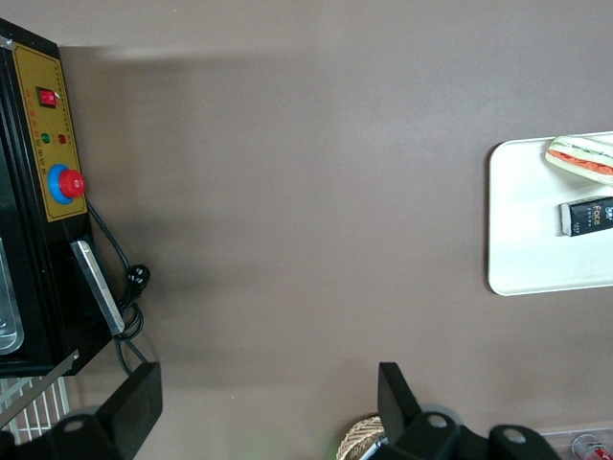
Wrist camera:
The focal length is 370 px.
1. Which would the camera see as farther away: the surface at (371, 32) or the surface at (249, 386)? Use a full sentence.
Depth comparison of the surface at (371, 32) and the surface at (249, 386): the farther is the surface at (249, 386).
2. Which would the camera see as farther away: the surface at (79, 245) or the surface at (473, 410)? Use a full sentence.
Depth comparison of the surface at (79, 245) and the surface at (473, 410): the farther is the surface at (473, 410).
3. Which would the camera see as farther away: the surface at (445, 206) or the surface at (60, 339)? Use a full sentence.
Depth comparison of the surface at (445, 206) and the surface at (60, 339): the farther is the surface at (445, 206).
4. What distance separates the surface at (473, 410) from the surface at (60, 339)? Use a full sentence.
The distance from the surface at (473, 410) to the surface at (60, 339) is 27.4 inches.
5. How far is the surface at (544, 241) from me, looking through this camera? Use a full sentence.
From the viewpoint of this photo, the surface at (544, 241) is 24.4 inches away.
6. Give an estimate of the distance between the surface at (79, 245) and the surface at (544, 241). Use a full sentence.
The segment joining the surface at (79, 245) and the surface at (544, 241) has a length of 28.7 inches.
